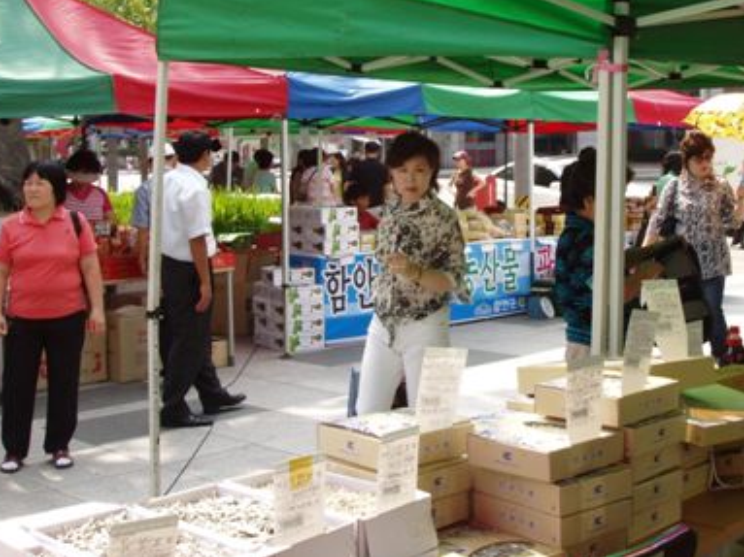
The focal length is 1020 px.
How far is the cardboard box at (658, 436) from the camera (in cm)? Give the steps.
Edge pixels: (624, 445), (685, 426)
Physical span ≈ 17.4 cm
Span in pixels = √((685 − 624)² + (445 − 426)²) = 64 px
Depth = focal length × physical span / span in pixels = 1020 × 17.4 / 64 = 277.3 cm
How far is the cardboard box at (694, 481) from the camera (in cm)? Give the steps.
Edge pixels: (708, 462), (682, 500)
Physical span ≈ 14.0 cm
Span in pixels = √((708 − 682)² + (500 − 462)²) = 46 px
Depth = focal length × physical span / span in pixels = 1020 × 14.0 / 46 = 310.4 cm
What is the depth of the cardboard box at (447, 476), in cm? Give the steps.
Edge pixels: (417, 483), (470, 474)
Physical span ≈ 13.9 cm
Span in pixels = √((470 − 417)² + (483 − 474)²) = 54 px
Depth = focal length × physical span / span in pixels = 1020 × 13.9 / 54 = 262.6 cm
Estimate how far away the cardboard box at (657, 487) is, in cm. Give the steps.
Edge pixels: (632, 489), (683, 489)
Physical span ≈ 13.9 cm
Span in pixels = 683 − 632 = 51 px
Depth = focal length × physical span / span in pixels = 1020 × 13.9 / 51 = 278.0 cm
